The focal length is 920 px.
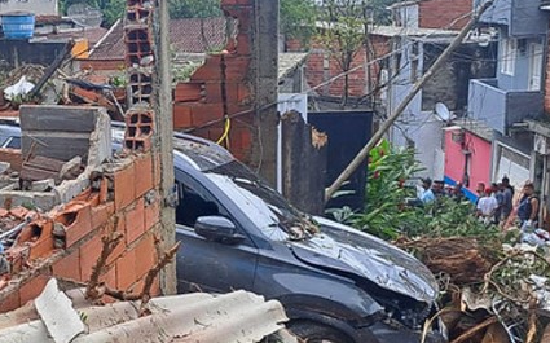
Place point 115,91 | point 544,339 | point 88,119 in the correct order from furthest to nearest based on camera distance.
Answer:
point 115,91
point 544,339
point 88,119

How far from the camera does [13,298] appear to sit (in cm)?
404

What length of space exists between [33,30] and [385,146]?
1016 inches

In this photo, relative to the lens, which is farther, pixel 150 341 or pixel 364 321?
pixel 364 321

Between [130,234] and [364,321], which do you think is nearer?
[130,234]

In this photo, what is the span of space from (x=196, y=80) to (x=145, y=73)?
164 inches

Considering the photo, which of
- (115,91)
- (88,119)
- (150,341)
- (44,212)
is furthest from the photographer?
(115,91)

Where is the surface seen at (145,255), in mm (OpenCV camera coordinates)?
(-862, 560, 6050)

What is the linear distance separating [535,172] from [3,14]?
24377 millimetres

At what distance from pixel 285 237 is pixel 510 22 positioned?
17553mm

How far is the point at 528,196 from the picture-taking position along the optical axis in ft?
57.0

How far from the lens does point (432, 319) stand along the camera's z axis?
24.0 ft

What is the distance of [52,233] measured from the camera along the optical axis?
15.1ft

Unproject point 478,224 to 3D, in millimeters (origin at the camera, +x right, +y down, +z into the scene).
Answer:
(2376, 636, 11136)

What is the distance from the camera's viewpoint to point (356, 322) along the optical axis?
276 inches

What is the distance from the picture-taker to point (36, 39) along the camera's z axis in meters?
35.8

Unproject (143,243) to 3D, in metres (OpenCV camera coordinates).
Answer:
(-0.87, 0.48, 5.97)

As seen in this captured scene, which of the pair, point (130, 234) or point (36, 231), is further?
point (130, 234)

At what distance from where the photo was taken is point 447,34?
2760cm

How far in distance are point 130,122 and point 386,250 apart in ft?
9.06

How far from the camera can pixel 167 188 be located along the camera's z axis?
6699mm

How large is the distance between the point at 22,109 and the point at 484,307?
4.50m

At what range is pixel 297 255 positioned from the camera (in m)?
7.13
